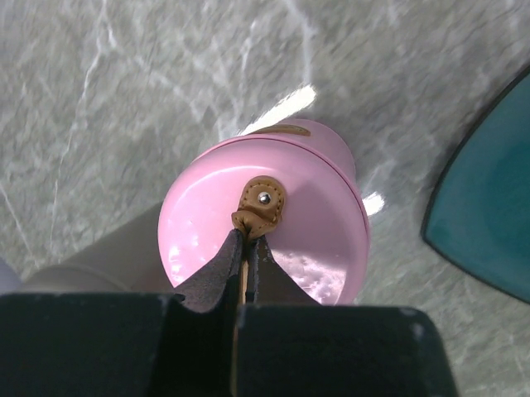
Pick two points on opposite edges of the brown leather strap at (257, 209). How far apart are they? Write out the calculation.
True size ≈ 1.9 cm
Opposite edges: (239, 201), (279, 219)
Apparent size = sqrt((279 - 239)^2 + (219 - 201)^2) = 44 px
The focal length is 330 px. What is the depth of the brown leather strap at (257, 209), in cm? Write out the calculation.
Depth = focal length * true size / apparent size = 330 * 1.9 / 44 = 14.2 cm
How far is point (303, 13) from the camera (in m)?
0.261
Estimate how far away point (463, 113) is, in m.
0.258
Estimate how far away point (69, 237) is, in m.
0.390
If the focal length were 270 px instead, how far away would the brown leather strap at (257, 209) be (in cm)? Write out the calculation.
Depth = focal length * true size / apparent size = 270 * 1.9 / 44 = 11.7 cm
